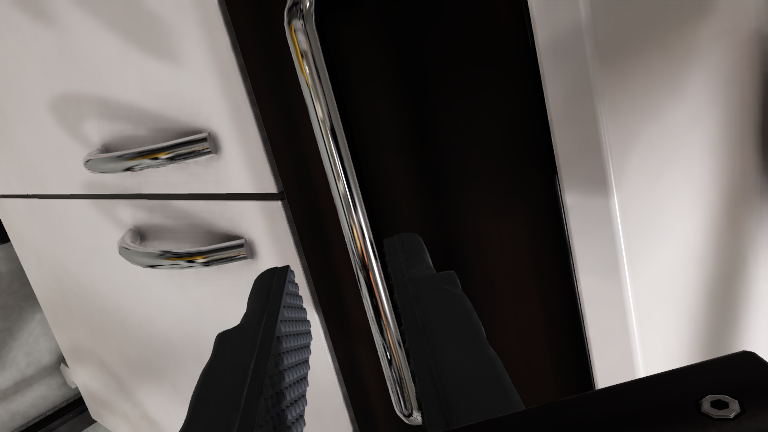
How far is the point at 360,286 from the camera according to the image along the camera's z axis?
10.12 inches

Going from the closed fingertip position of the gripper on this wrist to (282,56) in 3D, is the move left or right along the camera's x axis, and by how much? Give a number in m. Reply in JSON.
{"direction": "left", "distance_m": 0.037}

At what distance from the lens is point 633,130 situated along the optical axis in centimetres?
19.9

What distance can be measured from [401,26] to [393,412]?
0.21 meters

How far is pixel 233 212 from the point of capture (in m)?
0.37

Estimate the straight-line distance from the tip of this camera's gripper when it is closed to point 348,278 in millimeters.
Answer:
134

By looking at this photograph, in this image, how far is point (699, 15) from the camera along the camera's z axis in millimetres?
242

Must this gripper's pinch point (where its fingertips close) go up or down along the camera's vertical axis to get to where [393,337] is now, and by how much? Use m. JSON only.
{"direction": "down", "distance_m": 0.031}

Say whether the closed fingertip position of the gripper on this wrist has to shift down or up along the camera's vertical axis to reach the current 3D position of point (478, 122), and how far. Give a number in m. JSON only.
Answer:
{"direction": "up", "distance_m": 0.056}

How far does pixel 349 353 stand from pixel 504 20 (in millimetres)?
211

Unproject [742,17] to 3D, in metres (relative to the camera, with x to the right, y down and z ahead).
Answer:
(0.169, -0.094, 0.285)

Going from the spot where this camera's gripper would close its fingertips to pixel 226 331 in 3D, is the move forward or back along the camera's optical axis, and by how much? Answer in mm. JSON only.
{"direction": "back", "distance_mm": 41}

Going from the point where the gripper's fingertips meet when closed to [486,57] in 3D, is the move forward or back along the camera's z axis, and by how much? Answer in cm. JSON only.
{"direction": "forward", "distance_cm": 2.8}

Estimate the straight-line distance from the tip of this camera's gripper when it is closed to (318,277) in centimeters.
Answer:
15.5

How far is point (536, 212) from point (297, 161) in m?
0.14

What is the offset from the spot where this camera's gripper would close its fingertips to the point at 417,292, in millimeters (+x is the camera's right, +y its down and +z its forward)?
(19, -4, -47)

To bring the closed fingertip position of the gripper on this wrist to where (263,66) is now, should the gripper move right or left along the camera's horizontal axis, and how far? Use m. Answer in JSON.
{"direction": "left", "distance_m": 0.048}

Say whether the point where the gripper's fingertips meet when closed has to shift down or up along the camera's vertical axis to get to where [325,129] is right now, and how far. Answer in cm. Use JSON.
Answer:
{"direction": "up", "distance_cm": 5.5}

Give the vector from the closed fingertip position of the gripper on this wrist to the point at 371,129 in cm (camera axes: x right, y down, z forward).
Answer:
(0.6, -5.9, 8.0)

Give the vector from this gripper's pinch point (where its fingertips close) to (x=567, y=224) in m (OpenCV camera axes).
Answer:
(0.075, -0.019, 0.024)
